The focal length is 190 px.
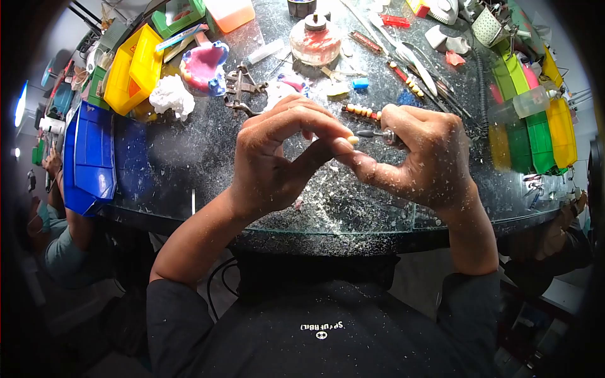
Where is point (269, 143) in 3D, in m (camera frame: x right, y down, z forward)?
(-0.026, -0.028, 0.129)

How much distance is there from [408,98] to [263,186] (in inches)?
9.93

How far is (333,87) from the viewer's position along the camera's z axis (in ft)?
0.829

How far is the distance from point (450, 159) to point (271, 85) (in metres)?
0.228

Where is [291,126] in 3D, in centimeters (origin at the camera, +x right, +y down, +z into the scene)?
(-1.1, -3.9, 12.6)

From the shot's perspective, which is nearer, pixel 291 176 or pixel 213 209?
pixel 291 176

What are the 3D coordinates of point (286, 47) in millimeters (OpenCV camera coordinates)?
(-35, -221, 254)

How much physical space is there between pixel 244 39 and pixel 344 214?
0.329 metres

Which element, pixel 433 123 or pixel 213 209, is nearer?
pixel 433 123

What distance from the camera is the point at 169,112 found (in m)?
0.253

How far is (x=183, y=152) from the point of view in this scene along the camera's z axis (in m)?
0.252

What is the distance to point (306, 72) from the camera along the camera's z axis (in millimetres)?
254

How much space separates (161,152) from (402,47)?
0.440 m

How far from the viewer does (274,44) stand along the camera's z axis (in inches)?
9.83

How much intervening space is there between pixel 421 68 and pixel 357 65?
0.108m

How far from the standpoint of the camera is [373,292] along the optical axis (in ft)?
0.853

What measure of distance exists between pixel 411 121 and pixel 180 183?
12.00 inches

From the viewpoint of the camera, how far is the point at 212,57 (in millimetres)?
149

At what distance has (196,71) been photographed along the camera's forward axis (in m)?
0.139

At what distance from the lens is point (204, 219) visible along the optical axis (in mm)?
182
